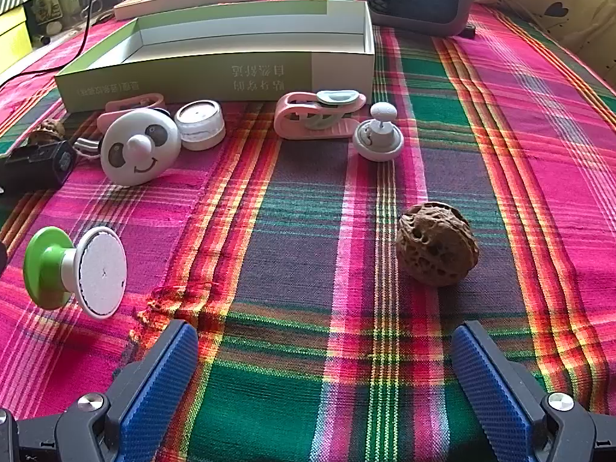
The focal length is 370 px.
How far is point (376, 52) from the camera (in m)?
0.299
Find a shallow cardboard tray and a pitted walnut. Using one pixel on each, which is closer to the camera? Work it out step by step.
Shallow cardboard tray: at (228, 74), depth ≈ 21.6 cm
Pitted walnut: at (437, 243), depth ≈ 12.2 cm
Depths: 12.2 < 21.6
Closer: pitted walnut
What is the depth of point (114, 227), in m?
0.158
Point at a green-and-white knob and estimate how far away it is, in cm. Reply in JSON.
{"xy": [76, 270], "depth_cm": 10.1}
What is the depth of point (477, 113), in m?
0.225
